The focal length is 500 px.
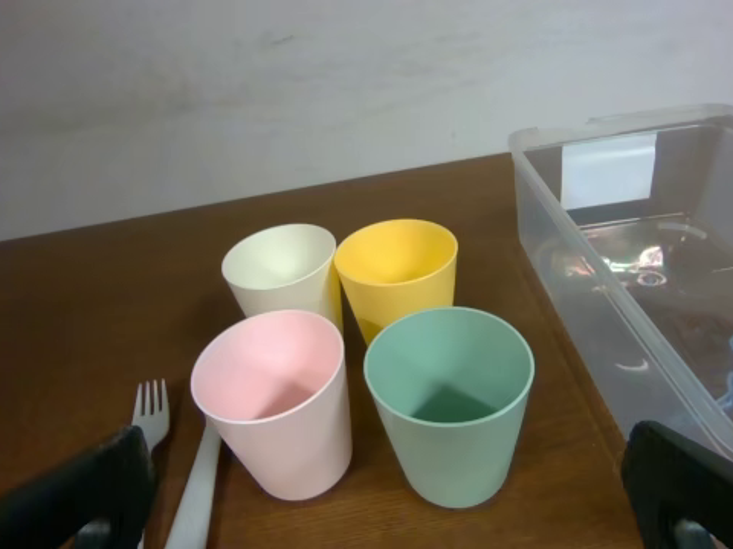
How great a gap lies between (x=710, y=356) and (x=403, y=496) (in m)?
0.216

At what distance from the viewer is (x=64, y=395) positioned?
375 mm

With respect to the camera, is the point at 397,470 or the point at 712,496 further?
the point at 397,470

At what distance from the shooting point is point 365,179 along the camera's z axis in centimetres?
61.1

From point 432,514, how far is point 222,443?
0.139 metres

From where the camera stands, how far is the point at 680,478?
0.075 m

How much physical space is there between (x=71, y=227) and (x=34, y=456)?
371 millimetres

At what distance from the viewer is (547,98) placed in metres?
0.588

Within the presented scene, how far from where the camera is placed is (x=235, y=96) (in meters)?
0.557

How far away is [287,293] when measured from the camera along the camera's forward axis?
0.300 metres

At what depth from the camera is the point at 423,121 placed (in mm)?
590

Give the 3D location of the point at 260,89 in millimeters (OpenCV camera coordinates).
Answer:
(-116, -205, 554)

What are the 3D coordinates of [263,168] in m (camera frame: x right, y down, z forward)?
(-0.123, -0.128, 0.605)

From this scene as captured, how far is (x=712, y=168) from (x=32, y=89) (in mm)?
663

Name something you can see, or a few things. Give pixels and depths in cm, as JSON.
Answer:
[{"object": "teal cup", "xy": [449, 400], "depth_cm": 28.3}, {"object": "pink cup", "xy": [275, 400], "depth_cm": 29.6}]

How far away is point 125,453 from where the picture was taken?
0.089m

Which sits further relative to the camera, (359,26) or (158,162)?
(158,162)

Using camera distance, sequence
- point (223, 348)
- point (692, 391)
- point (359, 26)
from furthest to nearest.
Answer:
point (359, 26), point (223, 348), point (692, 391)
